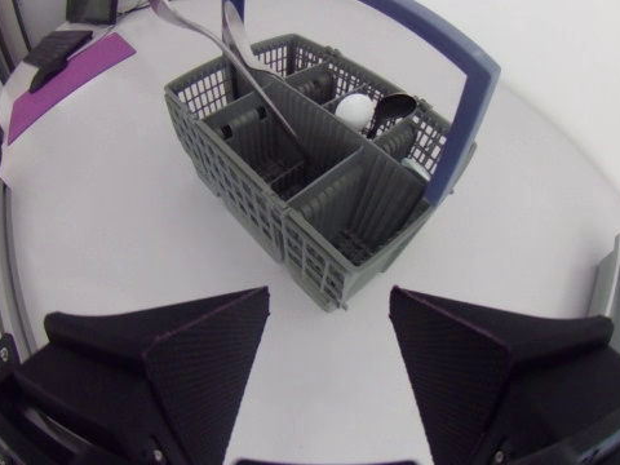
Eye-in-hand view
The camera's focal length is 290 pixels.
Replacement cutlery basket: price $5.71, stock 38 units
<question>Quick check: how far is the dark utensil at pixel [390, 115] from the spot at [156, 62]? Reply in plain English.</question>
<answer>Around 46.8 cm, point to point.</answer>
<question>Need to know if the pale spoon at pixel [351, 111] is further from the camera than the dark utensil at pixel [390, 115].</question>
<answer>nope</answer>
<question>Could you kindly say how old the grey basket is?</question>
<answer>Sorry, the photo can't show its age</answer>
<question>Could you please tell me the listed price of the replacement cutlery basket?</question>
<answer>The replacement cutlery basket is listed at $5.71.</answer>
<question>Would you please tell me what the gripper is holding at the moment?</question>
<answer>Nothing, it's empty</answer>
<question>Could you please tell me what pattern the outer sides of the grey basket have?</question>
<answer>An open grid pattern</answer>
